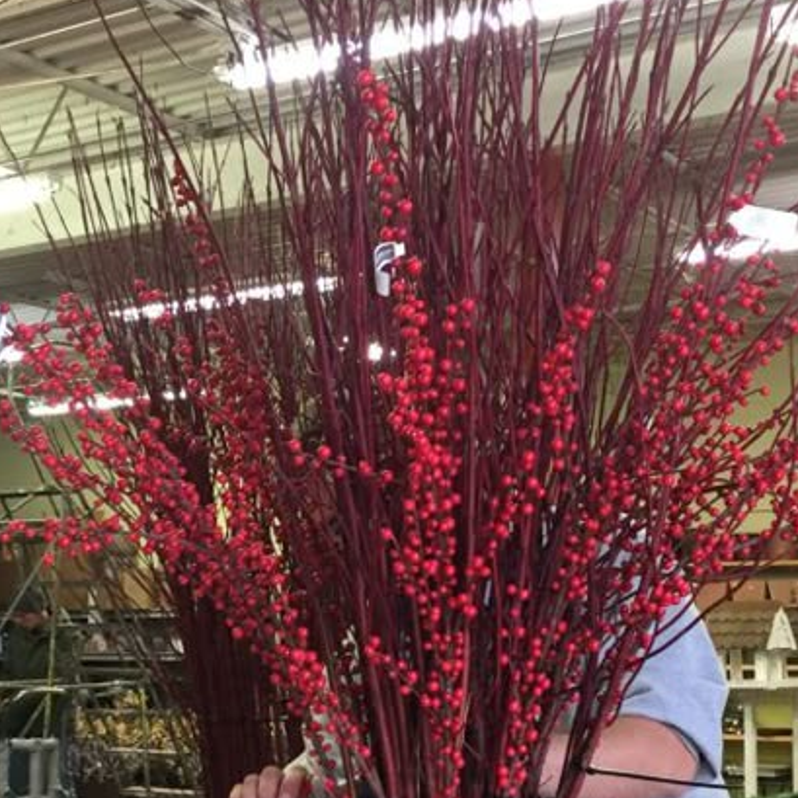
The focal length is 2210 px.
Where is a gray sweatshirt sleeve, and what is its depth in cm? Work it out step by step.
Pixel: (683, 685)
Edge pixels: (670, 607), (711, 777)
Span in pixels = sqrt((711 - 670)**2 + (777 - 607)**2) = 175 px
Physical span ~ 23.6 cm
Distance = focal length * physical span / span in pixels = 2210 * 23.6 / 175 = 298.0 cm
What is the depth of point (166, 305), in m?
3.560
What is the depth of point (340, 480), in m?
2.554
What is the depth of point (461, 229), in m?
2.524
